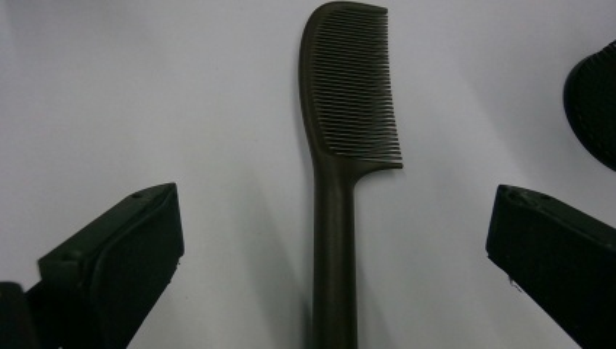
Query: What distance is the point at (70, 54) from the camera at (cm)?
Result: Roughly 17.5 cm from the viewpoint.
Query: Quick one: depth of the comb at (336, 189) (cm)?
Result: The comb at (336, 189) sits about 14.8 cm away.
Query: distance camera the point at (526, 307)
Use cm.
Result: It's about 15.0 cm away.
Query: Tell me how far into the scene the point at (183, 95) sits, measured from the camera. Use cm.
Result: Roughly 17.2 cm from the viewpoint.
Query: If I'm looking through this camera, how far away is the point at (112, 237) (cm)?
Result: It's 5.9 cm away.
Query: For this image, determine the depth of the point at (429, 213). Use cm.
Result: Looks like 16.1 cm.
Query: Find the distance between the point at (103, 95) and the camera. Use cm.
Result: Looks like 16.9 cm.
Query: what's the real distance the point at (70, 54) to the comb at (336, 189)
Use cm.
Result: The distance is about 16.6 cm.
